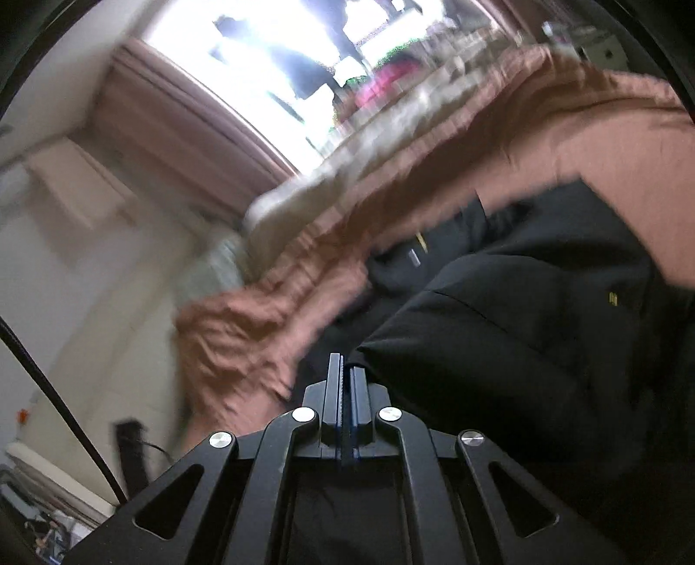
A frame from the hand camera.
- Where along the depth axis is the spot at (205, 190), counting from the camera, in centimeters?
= 138.3
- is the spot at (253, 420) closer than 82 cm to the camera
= Yes
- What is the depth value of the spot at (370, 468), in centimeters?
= 7.0
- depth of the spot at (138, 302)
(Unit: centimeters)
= 108.1
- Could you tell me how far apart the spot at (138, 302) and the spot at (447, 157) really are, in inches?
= 55.9
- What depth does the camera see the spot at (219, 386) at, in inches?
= 30.4
